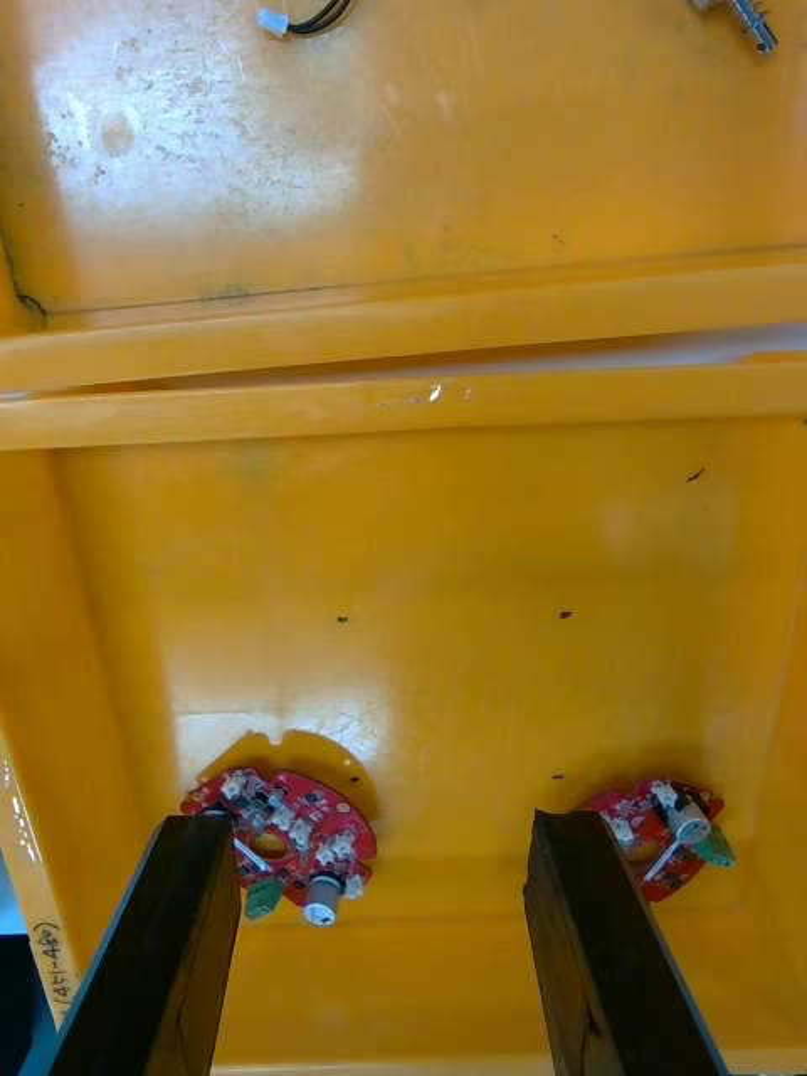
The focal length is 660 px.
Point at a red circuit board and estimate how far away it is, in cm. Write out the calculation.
Pixel: (315, 828)
Edges: (184, 801), (362, 861)
Apparent size = sqrt((362 - 184)**2 + (861 - 801)**2) = 188 px
Actual size ~ 8.9 cm
Depth = focal length * actual size / apparent size = 660 * 8.9 / 188 = 31.2 cm
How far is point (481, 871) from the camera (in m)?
0.33
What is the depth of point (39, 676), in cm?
24.9
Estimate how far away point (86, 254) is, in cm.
23.3
